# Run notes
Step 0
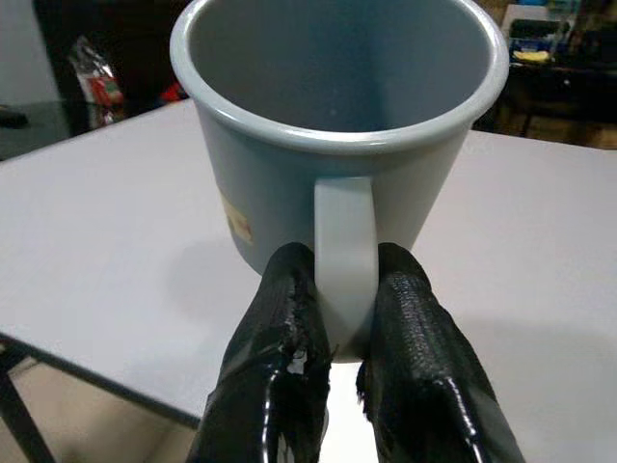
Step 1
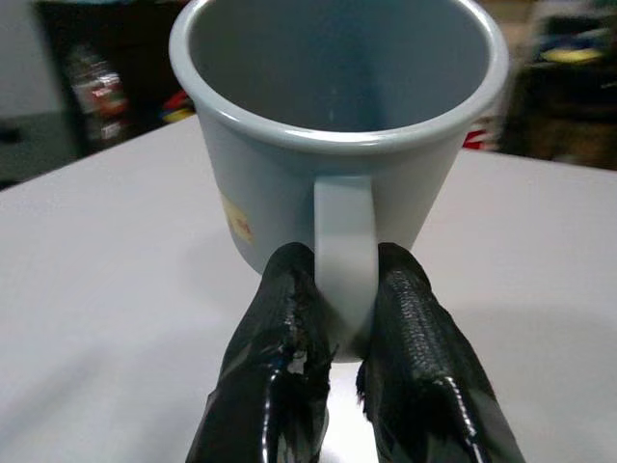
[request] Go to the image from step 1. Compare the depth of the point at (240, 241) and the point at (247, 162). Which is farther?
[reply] The point at (240, 241)
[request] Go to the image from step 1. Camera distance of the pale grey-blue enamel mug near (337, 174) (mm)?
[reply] Approx. 83 mm
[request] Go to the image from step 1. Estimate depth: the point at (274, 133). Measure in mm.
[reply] Approx. 78 mm
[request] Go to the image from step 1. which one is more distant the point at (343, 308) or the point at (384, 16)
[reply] The point at (384, 16)
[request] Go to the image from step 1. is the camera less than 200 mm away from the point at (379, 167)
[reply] Yes
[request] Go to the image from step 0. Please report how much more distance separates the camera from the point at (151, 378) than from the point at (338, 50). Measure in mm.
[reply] Approx. 108 mm
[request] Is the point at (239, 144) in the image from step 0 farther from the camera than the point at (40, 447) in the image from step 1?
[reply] No
